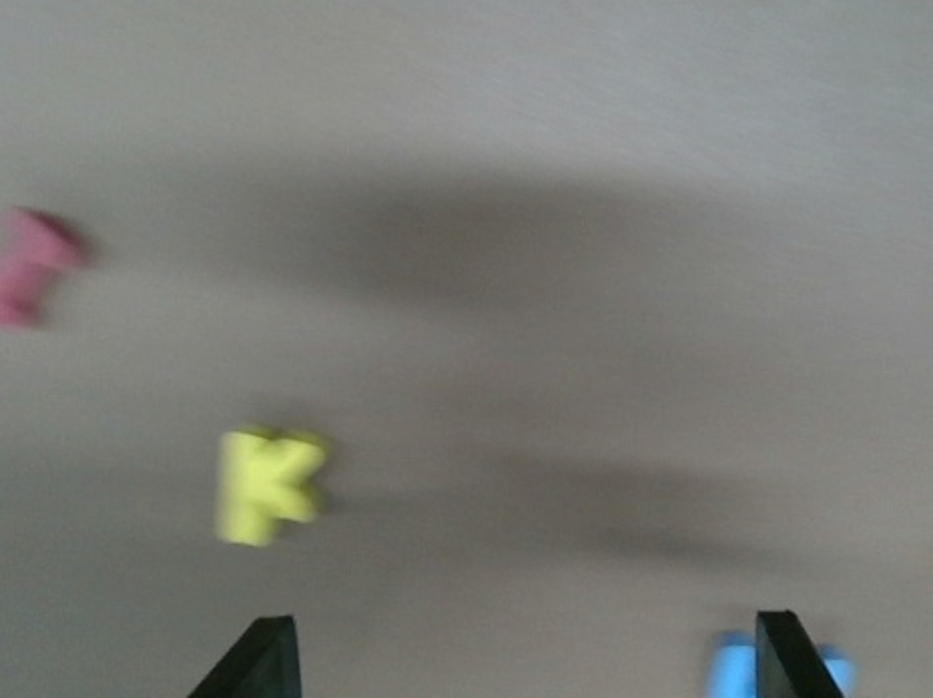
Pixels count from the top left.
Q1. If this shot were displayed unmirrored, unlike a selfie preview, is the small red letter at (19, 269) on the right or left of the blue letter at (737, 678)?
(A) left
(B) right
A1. (A) left

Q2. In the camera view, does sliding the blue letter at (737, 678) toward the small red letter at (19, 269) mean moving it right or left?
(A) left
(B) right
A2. (A) left

